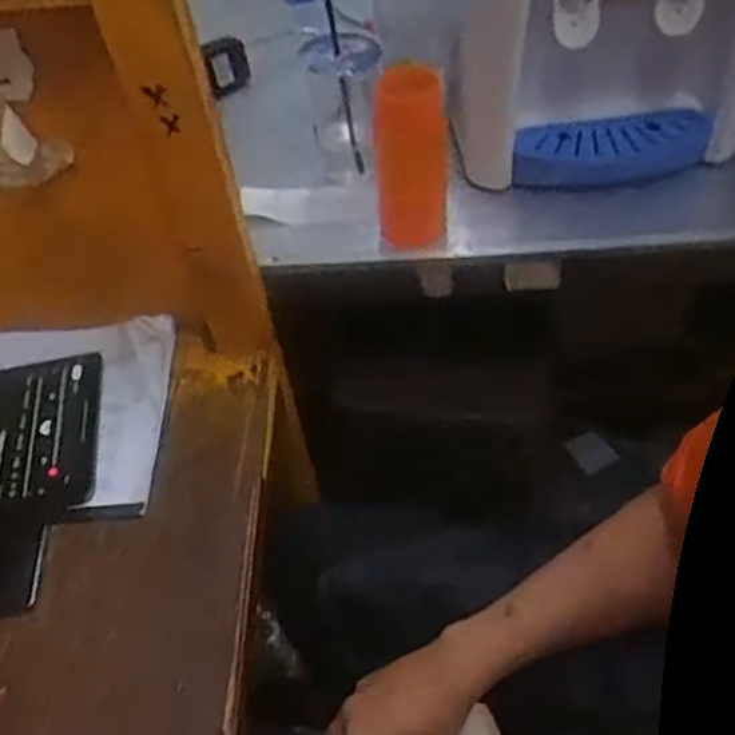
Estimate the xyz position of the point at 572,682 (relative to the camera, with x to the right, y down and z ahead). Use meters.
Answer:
(0.155, 0.238, 0.589)

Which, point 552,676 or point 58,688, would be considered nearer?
point 58,688

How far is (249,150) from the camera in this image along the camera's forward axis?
1.034 metres

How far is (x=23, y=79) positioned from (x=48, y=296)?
22.5cm

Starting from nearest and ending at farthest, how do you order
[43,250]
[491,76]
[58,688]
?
1. [58,688]
2. [43,250]
3. [491,76]

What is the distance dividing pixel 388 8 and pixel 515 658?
3.141 feet

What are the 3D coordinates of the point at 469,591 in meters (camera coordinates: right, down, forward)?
(0.087, 0.192, 0.668)

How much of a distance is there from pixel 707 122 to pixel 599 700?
1.984 feet

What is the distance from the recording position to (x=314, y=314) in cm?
89.6

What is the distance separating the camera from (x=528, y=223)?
32.36 inches

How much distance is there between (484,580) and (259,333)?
11.60 inches

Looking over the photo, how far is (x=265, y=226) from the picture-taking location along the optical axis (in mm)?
848

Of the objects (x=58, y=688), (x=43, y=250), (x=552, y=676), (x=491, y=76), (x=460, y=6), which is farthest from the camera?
(x=460, y=6)

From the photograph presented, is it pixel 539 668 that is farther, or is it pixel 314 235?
pixel 314 235

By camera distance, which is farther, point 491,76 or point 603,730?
point 491,76

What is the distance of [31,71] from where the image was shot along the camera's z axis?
0.541 meters

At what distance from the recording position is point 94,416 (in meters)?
0.688

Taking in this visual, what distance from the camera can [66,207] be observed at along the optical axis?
634 mm

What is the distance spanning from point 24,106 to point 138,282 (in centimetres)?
17.9

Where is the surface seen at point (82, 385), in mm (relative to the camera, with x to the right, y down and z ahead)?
(-257, 16, 703)

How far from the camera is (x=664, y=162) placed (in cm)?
84.3

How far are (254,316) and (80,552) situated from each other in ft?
0.800

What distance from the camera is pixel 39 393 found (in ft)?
2.290
